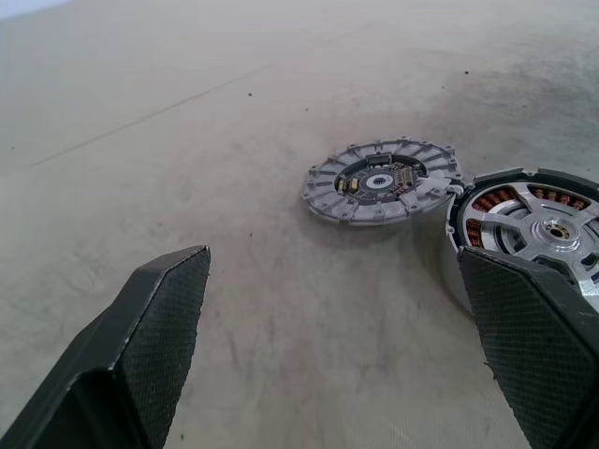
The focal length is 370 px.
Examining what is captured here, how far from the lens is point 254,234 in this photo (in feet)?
0.712

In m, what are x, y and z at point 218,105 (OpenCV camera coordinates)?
(-0.072, -0.109, 0.325)

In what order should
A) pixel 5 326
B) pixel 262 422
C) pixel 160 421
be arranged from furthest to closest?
pixel 5 326, pixel 262 422, pixel 160 421

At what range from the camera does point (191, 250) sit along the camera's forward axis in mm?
94

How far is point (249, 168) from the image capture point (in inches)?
10.30

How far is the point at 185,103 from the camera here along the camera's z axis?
13.13 inches

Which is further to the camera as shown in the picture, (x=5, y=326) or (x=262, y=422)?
(x=5, y=326)

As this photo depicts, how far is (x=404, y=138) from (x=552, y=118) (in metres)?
0.125

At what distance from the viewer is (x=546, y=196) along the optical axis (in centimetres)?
17.5

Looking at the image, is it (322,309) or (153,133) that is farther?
(153,133)

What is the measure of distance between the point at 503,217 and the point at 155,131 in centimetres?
26.8

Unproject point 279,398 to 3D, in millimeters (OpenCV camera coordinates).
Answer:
(-9, 70, 152)

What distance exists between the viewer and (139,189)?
0.262 m

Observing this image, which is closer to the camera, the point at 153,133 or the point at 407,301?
the point at 407,301

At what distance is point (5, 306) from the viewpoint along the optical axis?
0.665ft

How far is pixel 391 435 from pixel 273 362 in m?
0.055

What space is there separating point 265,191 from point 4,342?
164 millimetres

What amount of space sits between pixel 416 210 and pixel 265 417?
11.7cm

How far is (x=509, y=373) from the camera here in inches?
3.10

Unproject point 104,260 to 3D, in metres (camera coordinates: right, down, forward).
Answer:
(-0.118, 0.019, 0.220)

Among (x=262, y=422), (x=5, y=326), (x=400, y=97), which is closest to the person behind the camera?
(x=262, y=422)

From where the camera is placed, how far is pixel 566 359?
61 mm

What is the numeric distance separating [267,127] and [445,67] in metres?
0.173
